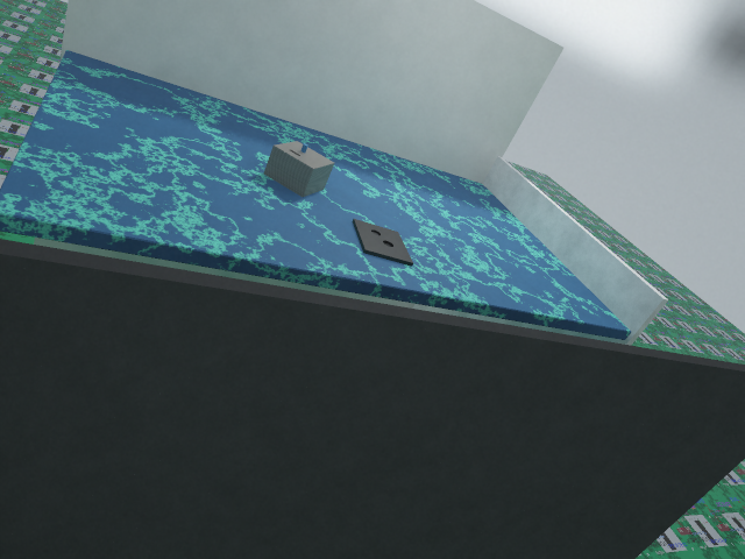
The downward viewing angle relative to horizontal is 27 deg.
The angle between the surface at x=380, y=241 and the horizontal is 2 deg.
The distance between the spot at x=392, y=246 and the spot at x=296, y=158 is 28cm.
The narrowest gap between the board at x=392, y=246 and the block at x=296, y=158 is 12cm.
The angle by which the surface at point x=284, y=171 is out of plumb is 0 deg.
